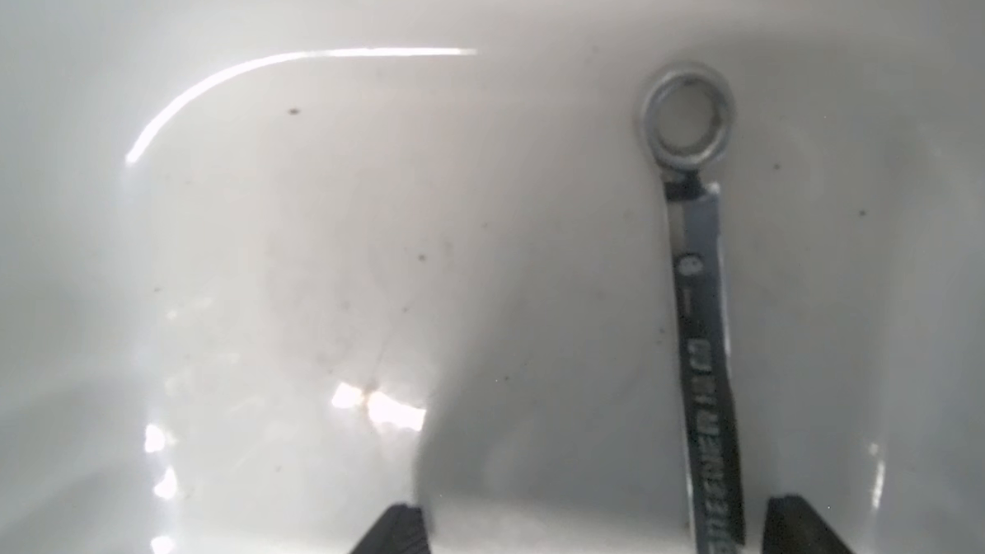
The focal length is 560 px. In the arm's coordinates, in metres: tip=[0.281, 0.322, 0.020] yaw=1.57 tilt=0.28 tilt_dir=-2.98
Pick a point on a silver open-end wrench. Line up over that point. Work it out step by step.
Silver open-end wrench: pixel (691, 193)
Where the gripper would land: (581, 497)
Error right in the picture ≈ 0.017 m
Error up in the picture ≈ 0.052 m
Picture right, in the arm's axes = (cos(yaw), sin(yaw)) = (cos(1.57), sin(1.57)) = (0.001, 1.000)
Picture up, in the arm's axes = (-sin(yaw), cos(yaw)) = (-1.000, 0.001)
Move = error right × picture right + error up × picture up = 0.017 × (0.001, 1.000) + 0.052 × (-1.000, 0.001) = (-0.052, 0.017) m
Goal = tip + move = (0.281, 0.322) + (-0.052, 0.017) = (0.229, 0.339) m
Distance to move = √((-0.052)² + 0.017²) = 0.055 m
Lined up already (within 0.02 m)? 0.055 ≥ 0.02, so no
